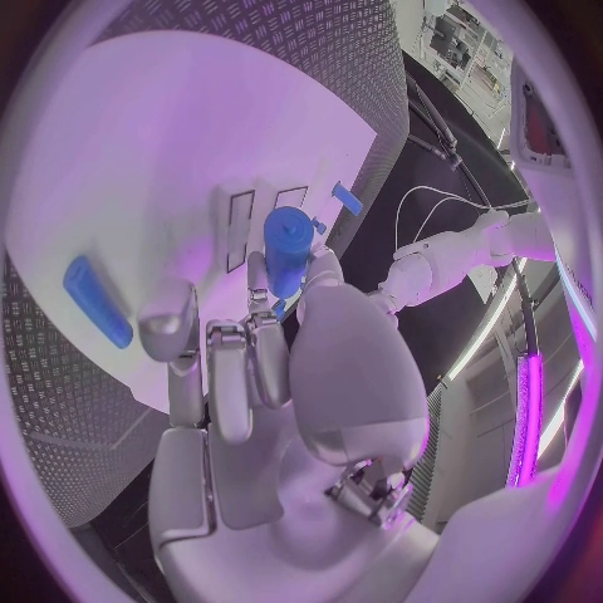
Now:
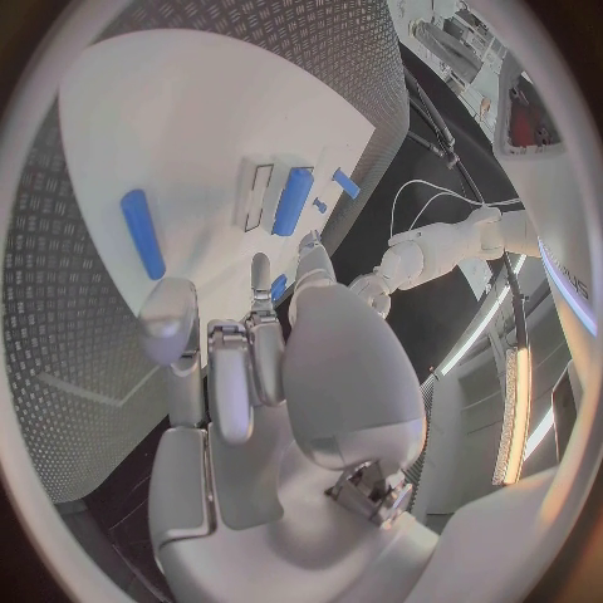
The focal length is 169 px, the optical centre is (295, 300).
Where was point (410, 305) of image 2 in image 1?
[417, 318]
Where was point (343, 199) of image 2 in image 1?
[342, 216]
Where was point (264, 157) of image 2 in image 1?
[242, 183]
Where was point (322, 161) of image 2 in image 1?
[318, 177]
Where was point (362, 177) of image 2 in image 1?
[362, 189]
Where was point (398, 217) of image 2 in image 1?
[402, 229]
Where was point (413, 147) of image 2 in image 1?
[414, 152]
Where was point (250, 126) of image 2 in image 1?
[219, 145]
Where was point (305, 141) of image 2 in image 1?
[297, 155]
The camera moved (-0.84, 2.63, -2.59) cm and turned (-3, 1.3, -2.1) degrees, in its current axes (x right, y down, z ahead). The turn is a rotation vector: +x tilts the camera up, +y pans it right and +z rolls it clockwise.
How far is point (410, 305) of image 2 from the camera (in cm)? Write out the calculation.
Same point in image 1: (417, 318)
Lens distortion: too large to triangulate
Estimated depth ≈ 91.8 cm
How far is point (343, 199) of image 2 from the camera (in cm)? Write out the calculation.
Same point in image 1: (342, 216)
Lens distortion: too large to triangulate
Estimated depth ≈ 38.1 cm
